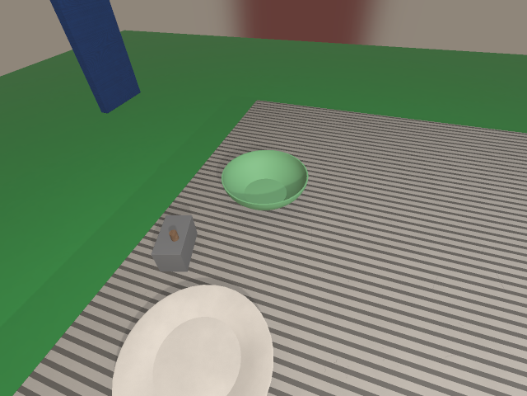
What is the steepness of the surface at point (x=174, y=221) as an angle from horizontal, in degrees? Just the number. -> 0
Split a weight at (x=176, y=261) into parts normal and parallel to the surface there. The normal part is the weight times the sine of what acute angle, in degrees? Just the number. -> 0
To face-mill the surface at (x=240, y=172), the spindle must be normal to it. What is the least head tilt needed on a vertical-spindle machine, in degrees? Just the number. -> 48
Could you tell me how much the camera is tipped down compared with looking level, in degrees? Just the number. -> 44
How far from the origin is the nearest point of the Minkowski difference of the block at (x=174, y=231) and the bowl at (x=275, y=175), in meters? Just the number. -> 0.084
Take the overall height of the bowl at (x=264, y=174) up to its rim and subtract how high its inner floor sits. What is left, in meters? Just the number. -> 0.052
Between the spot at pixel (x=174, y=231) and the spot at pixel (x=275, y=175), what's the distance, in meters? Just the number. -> 0.283
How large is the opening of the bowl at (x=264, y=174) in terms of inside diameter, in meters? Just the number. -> 0.178
